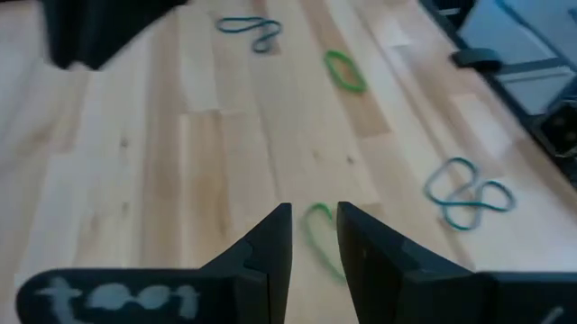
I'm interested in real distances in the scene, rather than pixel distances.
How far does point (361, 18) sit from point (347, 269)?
0.424m

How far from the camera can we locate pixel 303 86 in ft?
1.136

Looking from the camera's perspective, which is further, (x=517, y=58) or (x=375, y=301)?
(x=517, y=58)

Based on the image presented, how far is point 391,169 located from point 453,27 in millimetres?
269

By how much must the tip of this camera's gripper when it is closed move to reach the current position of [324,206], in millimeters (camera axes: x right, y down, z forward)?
(20, 19, 154)

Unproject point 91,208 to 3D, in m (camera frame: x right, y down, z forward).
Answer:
(-0.180, 0.039, 0.262)

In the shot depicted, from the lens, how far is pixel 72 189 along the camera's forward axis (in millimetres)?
272

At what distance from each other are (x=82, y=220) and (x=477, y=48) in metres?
0.490

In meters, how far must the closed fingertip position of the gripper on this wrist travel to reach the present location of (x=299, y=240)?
0.144

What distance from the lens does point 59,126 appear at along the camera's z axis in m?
0.313

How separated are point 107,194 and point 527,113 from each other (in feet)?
1.466

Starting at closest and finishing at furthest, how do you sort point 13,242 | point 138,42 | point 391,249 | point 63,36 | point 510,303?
point 510,303
point 391,249
point 63,36
point 13,242
point 138,42

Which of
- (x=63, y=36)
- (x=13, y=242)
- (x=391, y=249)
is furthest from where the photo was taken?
(x=13, y=242)

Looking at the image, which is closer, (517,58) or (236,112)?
(236,112)

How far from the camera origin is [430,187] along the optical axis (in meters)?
0.274

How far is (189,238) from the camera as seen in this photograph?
0.247 metres

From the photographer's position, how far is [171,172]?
0.282 metres

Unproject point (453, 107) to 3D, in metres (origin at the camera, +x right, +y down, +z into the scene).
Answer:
(0.186, -0.065, 0.329)

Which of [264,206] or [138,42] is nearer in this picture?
[264,206]

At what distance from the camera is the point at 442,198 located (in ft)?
0.879

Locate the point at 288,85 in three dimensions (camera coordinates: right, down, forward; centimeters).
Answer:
(-0.3, -9.4, 34.7)

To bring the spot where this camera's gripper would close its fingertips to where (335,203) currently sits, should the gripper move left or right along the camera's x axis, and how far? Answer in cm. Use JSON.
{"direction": "right", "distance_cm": 3.1}

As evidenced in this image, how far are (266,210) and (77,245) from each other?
16.1 centimetres

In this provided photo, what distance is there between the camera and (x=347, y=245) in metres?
0.092

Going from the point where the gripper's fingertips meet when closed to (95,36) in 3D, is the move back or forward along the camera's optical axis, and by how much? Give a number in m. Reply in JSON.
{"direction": "forward", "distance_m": 0.044}

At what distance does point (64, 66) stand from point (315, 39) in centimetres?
30.8

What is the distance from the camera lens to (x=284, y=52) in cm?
38.1
